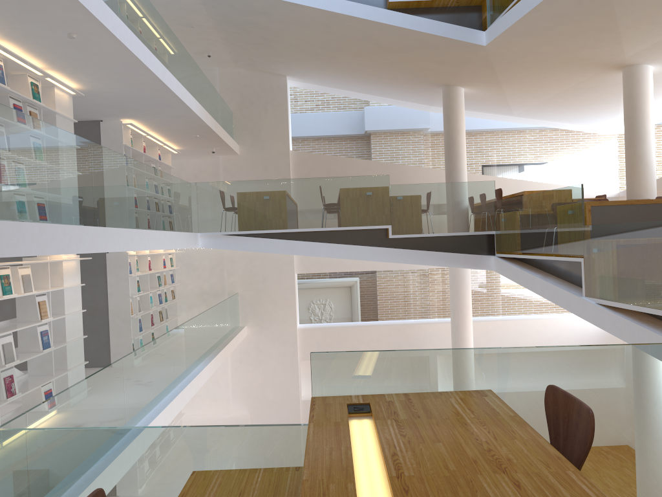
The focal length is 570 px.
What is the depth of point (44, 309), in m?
6.275
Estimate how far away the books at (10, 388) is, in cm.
558.9
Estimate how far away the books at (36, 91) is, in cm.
631.8
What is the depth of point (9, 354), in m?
5.567
